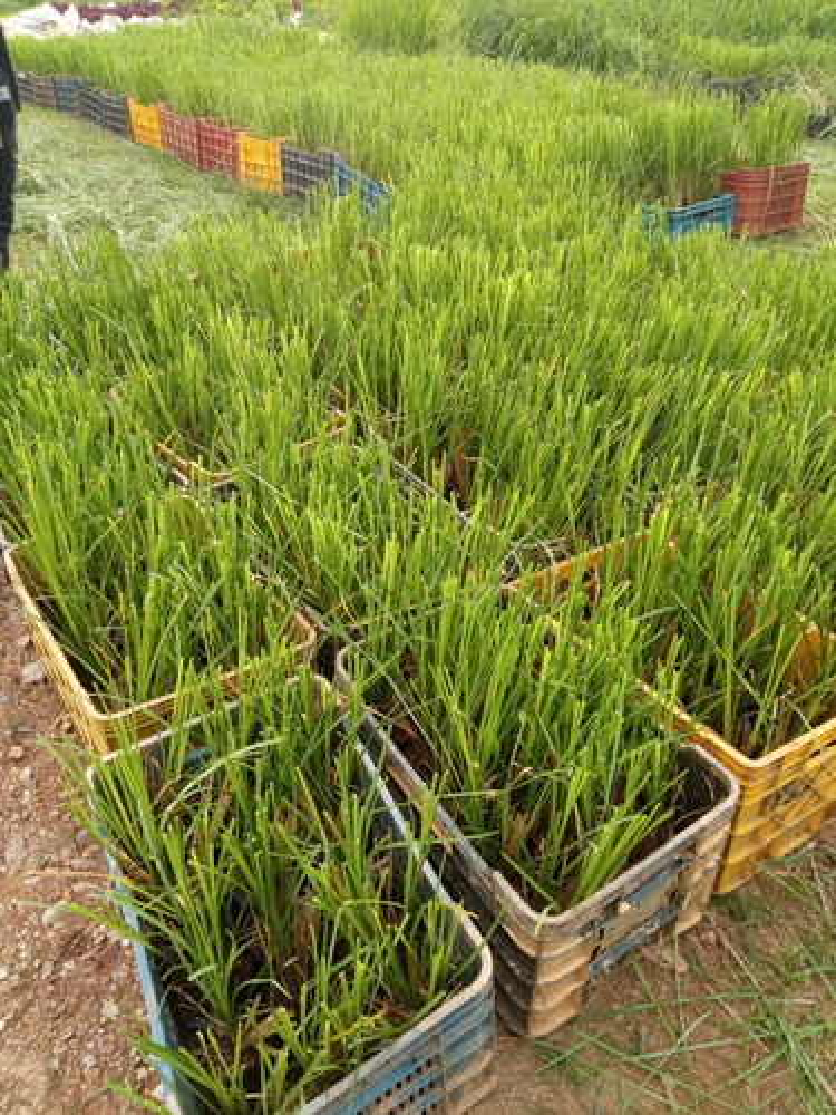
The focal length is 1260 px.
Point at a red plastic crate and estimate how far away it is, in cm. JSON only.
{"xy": [768, 197], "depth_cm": 465.9}
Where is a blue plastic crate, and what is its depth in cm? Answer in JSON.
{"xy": [692, 217], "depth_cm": 441.1}
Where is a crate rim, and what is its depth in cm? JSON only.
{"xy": [609, 888], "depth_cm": 192.8}
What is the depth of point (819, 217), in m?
4.979
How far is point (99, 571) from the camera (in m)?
2.341
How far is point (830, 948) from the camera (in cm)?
215.9
